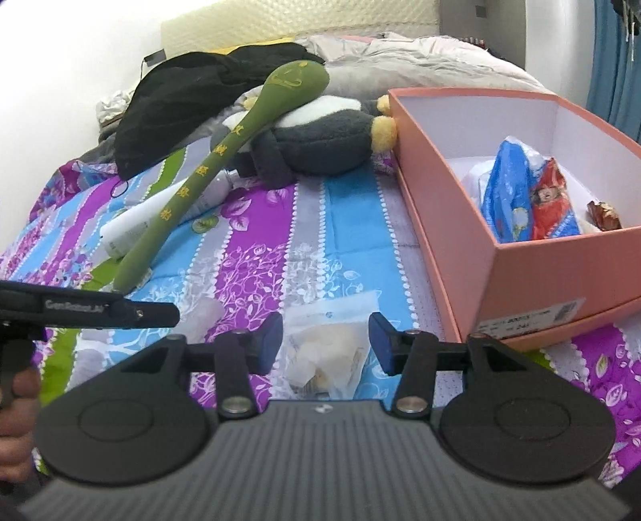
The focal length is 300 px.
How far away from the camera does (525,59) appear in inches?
48.73

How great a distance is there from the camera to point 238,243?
0.35 metres

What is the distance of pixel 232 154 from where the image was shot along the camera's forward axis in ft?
1.23

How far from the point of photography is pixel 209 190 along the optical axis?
39.1 centimetres

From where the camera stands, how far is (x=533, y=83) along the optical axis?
72.6 cm

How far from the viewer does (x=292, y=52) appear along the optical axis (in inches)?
33.17

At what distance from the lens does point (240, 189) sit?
43.8cm

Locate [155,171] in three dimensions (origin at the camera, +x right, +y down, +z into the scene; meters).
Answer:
(-0.362, -0.165, 0.547)

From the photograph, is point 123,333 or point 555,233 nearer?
point 555,233

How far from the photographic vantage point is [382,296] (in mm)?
259

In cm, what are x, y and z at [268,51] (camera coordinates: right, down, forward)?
(-19.2, -66.8, 84.0)

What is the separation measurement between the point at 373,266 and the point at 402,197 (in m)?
0.13

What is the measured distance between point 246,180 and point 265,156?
6.5cm

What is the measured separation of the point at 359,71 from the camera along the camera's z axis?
0.59 metres

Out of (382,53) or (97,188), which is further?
(382,53)

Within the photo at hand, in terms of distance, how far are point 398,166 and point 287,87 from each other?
19.9 centimetres

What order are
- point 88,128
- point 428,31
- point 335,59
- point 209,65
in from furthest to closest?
point 428,31
point 88,128
point 335,59
point 209,65

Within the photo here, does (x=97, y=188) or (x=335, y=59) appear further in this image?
(x=335, y=59)

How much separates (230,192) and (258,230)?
114 millimetres

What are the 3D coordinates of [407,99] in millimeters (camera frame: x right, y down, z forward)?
(117, -211, 375)

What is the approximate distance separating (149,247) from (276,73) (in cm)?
31.7

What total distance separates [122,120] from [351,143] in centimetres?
65.4

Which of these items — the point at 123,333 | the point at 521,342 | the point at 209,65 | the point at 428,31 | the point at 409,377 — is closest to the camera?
the point at 409,377
